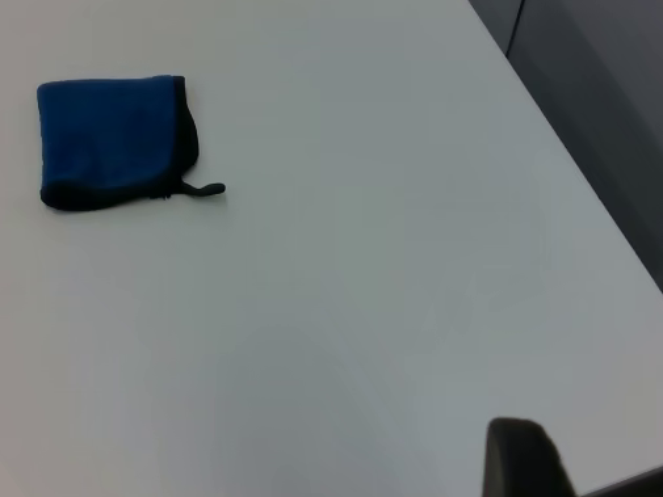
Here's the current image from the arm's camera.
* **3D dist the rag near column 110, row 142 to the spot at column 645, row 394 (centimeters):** 41
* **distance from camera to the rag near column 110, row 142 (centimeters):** 59
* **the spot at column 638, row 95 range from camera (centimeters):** 74
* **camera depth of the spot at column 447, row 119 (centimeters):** 63
